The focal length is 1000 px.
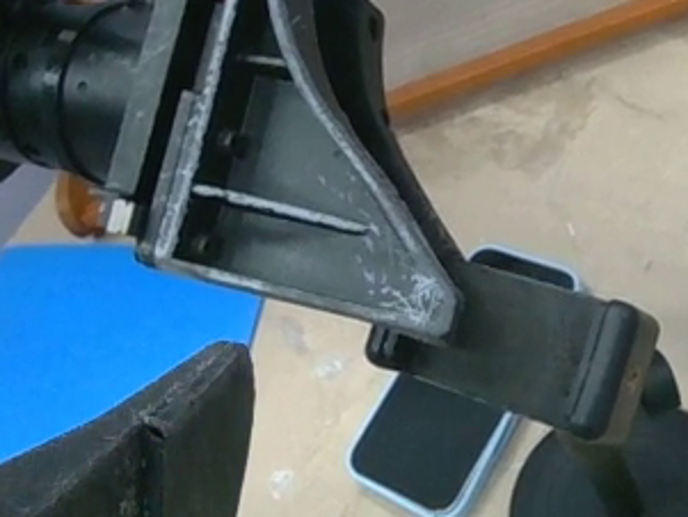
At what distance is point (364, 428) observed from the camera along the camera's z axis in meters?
0.55

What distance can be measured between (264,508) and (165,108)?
323 millimetres

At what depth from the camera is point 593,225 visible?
0.55 m

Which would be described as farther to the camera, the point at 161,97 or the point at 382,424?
the point at 382,424

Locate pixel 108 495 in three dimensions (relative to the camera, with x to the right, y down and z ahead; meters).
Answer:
(-0.022, 0.022, 0.097)

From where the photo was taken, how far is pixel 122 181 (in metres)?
0.28

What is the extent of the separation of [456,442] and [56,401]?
0.915 feet

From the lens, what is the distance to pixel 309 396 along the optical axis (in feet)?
1.90

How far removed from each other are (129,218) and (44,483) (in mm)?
185

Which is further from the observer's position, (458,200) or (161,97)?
(458,200)

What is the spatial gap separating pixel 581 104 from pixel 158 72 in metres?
0.38

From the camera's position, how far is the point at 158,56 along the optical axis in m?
0.28

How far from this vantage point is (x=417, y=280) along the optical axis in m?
0.26

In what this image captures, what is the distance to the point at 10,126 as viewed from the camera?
0.33m

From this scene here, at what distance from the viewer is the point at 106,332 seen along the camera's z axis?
2.193ft

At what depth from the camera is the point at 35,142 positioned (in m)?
0.32

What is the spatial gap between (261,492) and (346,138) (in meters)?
0.34

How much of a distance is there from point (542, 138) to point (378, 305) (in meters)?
0.36

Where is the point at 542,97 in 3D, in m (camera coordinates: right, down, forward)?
(0.127, -0.102, 0.618)

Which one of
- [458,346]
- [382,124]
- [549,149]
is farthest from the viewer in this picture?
[549,149]

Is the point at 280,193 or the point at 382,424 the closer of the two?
the point at 280,193

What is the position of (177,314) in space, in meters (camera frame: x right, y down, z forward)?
(-0.103, 0.036, 0.653)

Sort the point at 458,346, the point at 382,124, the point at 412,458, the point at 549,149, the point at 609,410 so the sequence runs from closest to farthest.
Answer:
1. the point at 609,410
2. the point at 458,346
3. the point at 382,124
4. the point at 412,458
5. the point at 549,149
